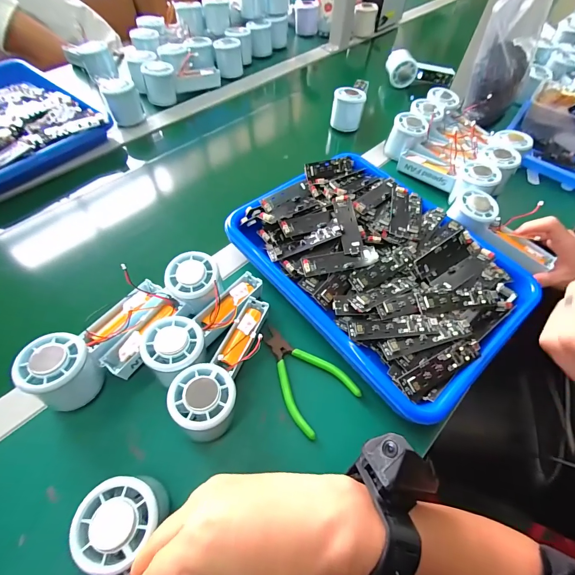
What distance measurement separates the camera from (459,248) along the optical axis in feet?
1.327

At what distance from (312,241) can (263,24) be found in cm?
63.9

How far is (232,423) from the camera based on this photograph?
1.070ft

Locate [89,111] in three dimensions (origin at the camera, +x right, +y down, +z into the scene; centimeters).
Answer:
(-32.3, -28.7, 52.2)

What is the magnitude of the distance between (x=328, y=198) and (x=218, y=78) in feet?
1.447

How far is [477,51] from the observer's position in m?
0.579

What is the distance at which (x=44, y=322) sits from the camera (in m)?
1.354

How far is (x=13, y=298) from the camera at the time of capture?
3.595ft

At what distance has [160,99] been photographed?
63.0 cm

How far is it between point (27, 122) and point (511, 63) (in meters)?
0.830

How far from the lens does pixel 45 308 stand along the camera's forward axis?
51.16 inches

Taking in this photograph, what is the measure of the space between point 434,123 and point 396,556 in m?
0.608

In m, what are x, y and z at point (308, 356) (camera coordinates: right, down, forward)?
(0.024, 0.078, 0.360)

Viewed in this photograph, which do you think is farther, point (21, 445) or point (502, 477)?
point (502, 477)

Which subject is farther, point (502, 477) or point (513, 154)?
point (513, 154)

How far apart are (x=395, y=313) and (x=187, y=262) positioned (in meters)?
0.236

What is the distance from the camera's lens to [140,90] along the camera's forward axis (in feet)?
2.089

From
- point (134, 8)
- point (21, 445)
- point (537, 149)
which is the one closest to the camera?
point (21, 445)

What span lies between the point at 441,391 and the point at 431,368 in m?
0.022

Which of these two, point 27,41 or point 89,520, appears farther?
point 27,41

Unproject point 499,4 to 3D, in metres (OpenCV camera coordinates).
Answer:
(0.338, -0.451, 0.509)

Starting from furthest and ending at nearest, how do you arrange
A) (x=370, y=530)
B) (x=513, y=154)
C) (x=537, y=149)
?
(x=537, y=149), (x=513, y=154), (x=370, y=530)

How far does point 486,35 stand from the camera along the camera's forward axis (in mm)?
550
